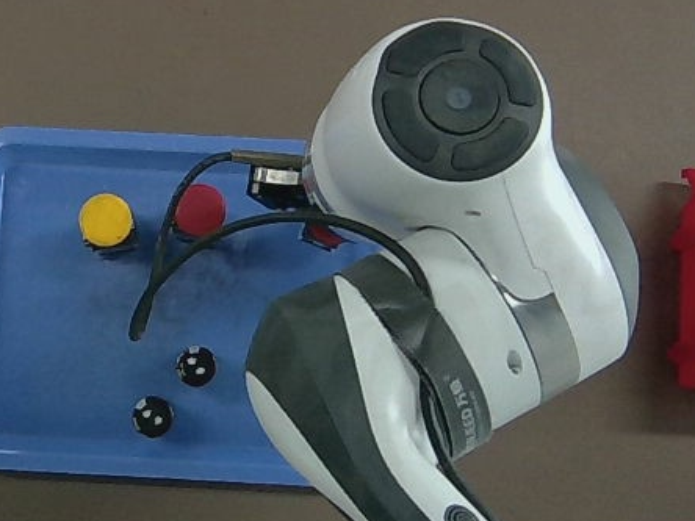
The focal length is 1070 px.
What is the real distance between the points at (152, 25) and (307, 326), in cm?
47.1
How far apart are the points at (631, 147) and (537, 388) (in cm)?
46.9
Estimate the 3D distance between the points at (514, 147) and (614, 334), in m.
0.102
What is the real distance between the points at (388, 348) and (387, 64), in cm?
11.9
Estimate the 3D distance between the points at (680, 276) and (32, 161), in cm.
51.7
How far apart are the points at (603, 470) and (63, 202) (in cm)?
47.5
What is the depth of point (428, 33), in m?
0.450
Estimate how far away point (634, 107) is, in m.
0.874
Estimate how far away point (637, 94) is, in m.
0.875
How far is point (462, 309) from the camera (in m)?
0.458
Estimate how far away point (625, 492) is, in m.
0.838
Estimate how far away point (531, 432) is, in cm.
84.2
